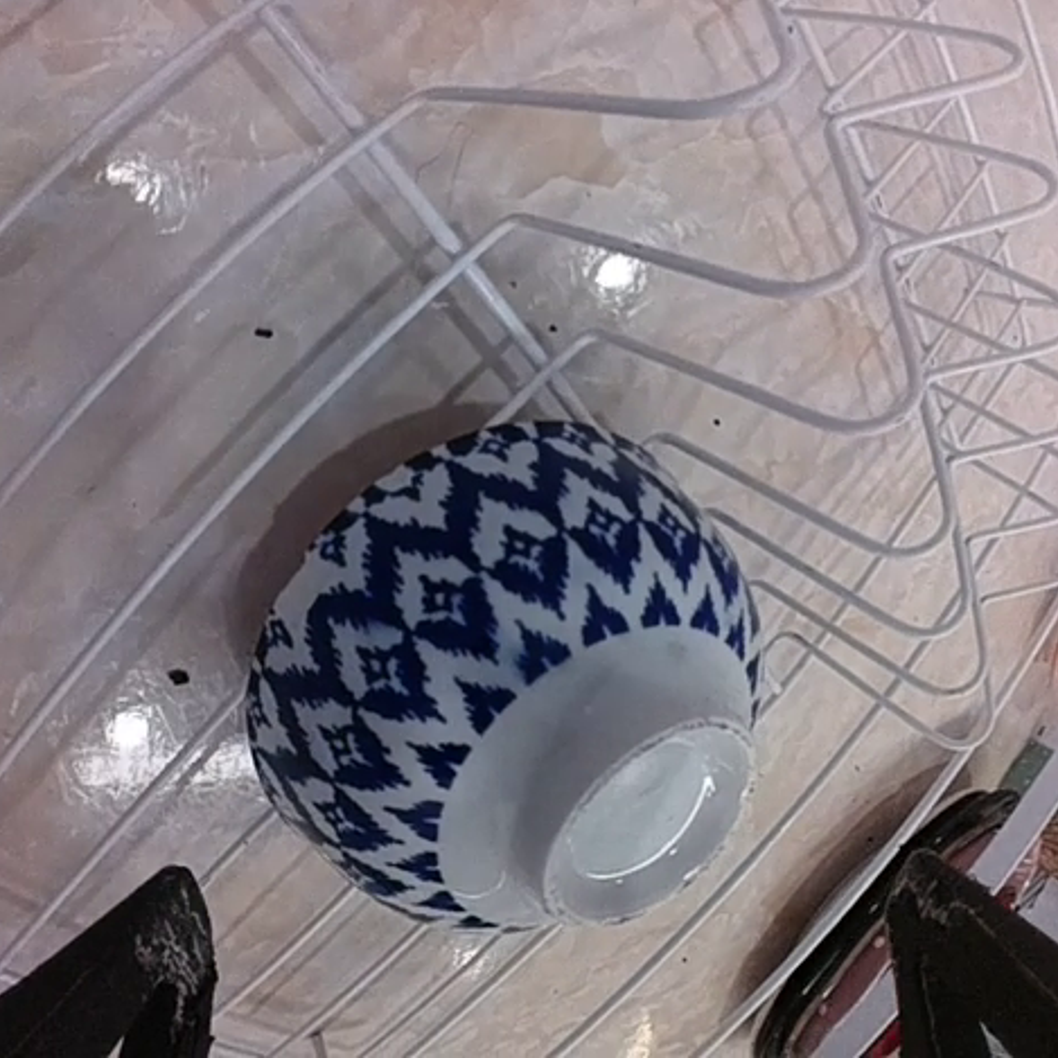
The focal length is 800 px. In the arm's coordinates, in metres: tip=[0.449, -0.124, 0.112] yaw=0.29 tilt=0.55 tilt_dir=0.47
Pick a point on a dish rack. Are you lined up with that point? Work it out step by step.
Dish rack: at (973, 330)
Where the gripper would land: (433, 777)
Gap right in the image ≈ 0.262 m
Gap up in the image ≈ 0.048 m
Image right, in the arm's axes = (cos(yaw), sin(yaw)) = (cos(0.29), sin(0.29)) = (0.958, 0.286)
Image up, in the arm's axes = (-sin(yaw), cos(yaw)) = (-0.286, 0.958)
Move = gap right × image right + gap up × image up = 0.262 × (0.958, 0.286) + 0.048 × (-0.286, 0.958) = (0.237, 0.121) m
New position = tip + move = (0.449, -0.124) + (0.237, 0.121) = (0.686, -0.003) m
Distance to move = √(0.237² + 0.121²) = 0.266 m
Lined up (within 0.02 m)? 0.266 ≥ 0.02, so no
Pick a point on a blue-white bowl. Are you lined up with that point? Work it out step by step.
Blue-white bowl: at (501, 680)
Where the gripper would land: (433, 777)
Gap right in the image ≈ 0.013 m
Gap up in the image ≈ 0.014 m
Image right, in the arm's axes = (cos(yaw), sin(yaw)) = (cos(0.29), sin(0.29)) = (0.958, 0.286)
Image up, in the arm's axes = (-sin(yaw), cos(yaw)) = (-0.286, 0.958)
Move = gap right × image right + gap up × image up = 0.013 × (0.958, 0.286) + 0.014 × (-0.286, 0.958) = (0.008, 0.017) m
New position = tip + move = (0.449, -0.124) + (0.008, 0.017) = (0.457, -0.107) m
Distance to move = √(0.008² + 0.017²) = 0.019 m
Lined up (within 0.02 m)? 0.019 < 0.02, so yes
